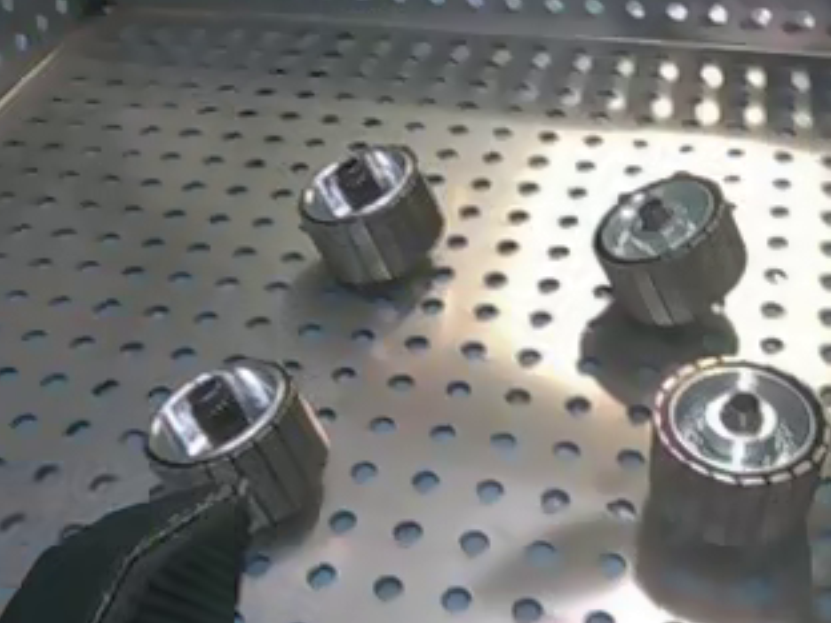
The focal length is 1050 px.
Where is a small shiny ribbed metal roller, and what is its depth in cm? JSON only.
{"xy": [669, 246], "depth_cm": 25.1}
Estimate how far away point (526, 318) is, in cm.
27.5
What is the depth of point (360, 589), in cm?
21.9
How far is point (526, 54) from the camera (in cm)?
37.4
